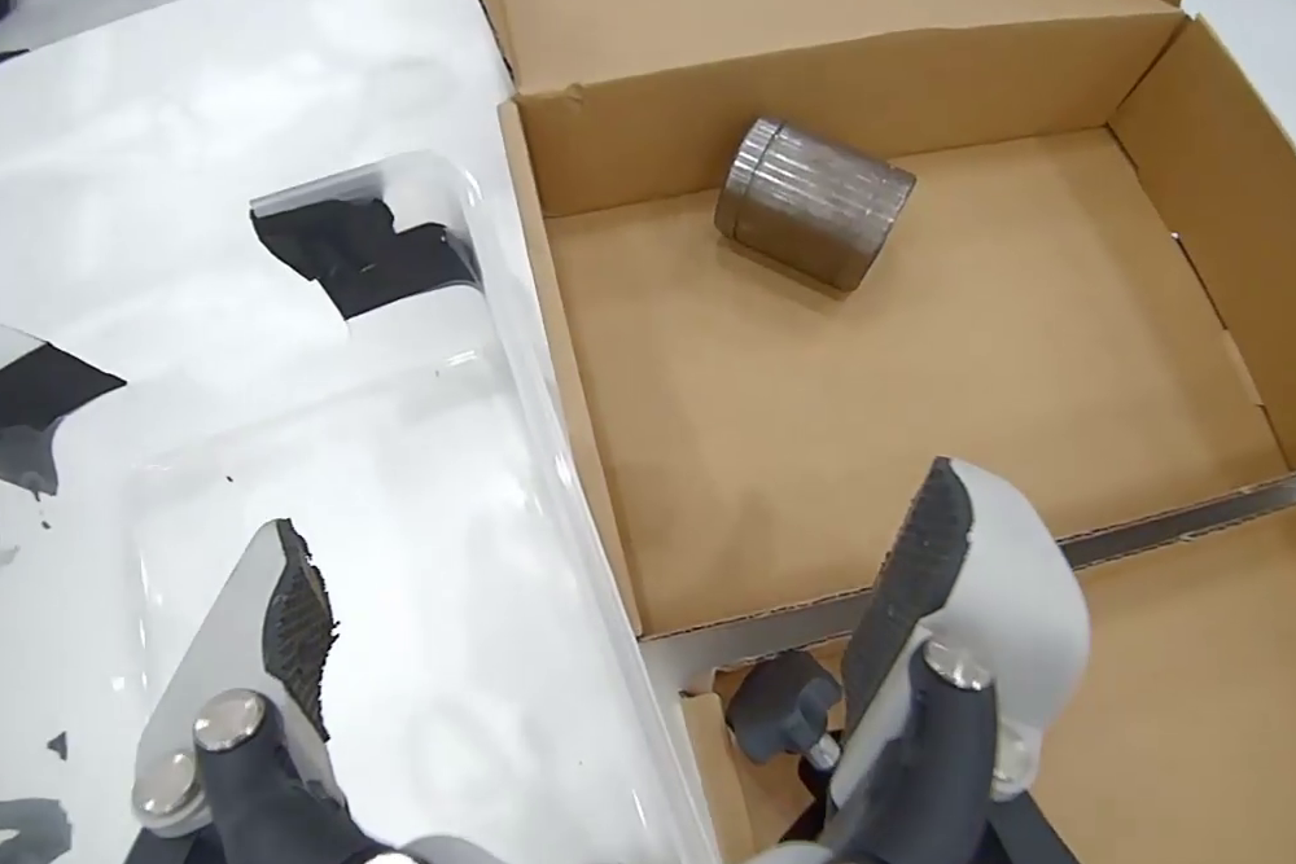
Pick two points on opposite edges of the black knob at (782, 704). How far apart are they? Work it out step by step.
Physical size ≈ 2.7 cm
Opposite edges: (779, 753), (787, 651)
Apparent size = √((787 − 779)² + (753 − 651)²) = 102 px
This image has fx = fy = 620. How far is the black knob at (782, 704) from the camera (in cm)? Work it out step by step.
Depth = focal length × physical size / apparent size = 620 × 2.7 / 102 = 16.4 cm
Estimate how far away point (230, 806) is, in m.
0.07
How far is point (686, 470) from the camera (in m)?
0.26
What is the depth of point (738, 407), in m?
0.27
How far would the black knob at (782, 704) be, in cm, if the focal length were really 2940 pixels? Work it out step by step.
Depth = focal length × physical size / apparent size = 2940 × 2.7 / 102 = 77.8 cm
